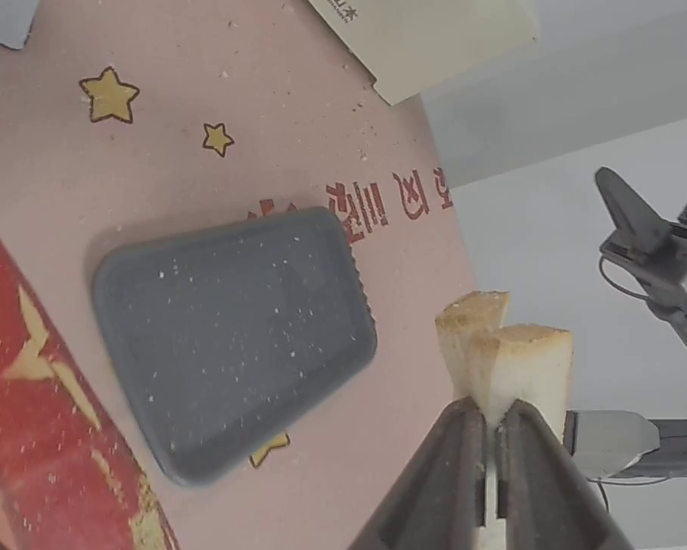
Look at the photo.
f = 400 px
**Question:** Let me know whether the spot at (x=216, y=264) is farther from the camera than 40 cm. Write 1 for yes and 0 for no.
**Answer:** 0

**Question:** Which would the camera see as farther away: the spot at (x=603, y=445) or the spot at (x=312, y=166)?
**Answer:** My answer is the spot at (x=603, y=445).

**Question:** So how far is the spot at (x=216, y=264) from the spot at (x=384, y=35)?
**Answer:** Roughly 22.2 cm in a straight line.

